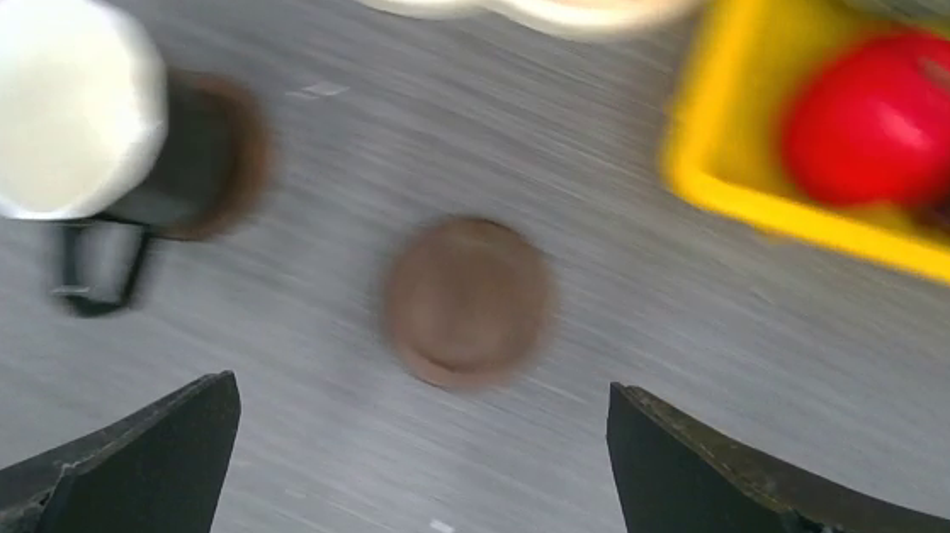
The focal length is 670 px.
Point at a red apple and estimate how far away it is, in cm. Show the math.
Pixel: (879, 124)
Edges: (876, 36), (876, 201)
Apparent span = 201 − 36 = 165 px
Actual span ≈ 6.9 cm
Depth = focal length × actual span / apparent span = 670 × 6.9 / 165 = 28.0 cm
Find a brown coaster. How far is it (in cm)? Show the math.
Pixel: (471, 289)
Edges: (411, 371), (521, 237)
Apparent span = √((521 − 411)² + (371 − 237)²) = 173 px
Actual span ≈ 8.9 cm
Depth = focal length × actual span / apparent span = 670 × 8.9 / 173 = 34.5 cm
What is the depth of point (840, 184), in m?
0.291
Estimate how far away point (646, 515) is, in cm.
12.4
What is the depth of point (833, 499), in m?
0.083
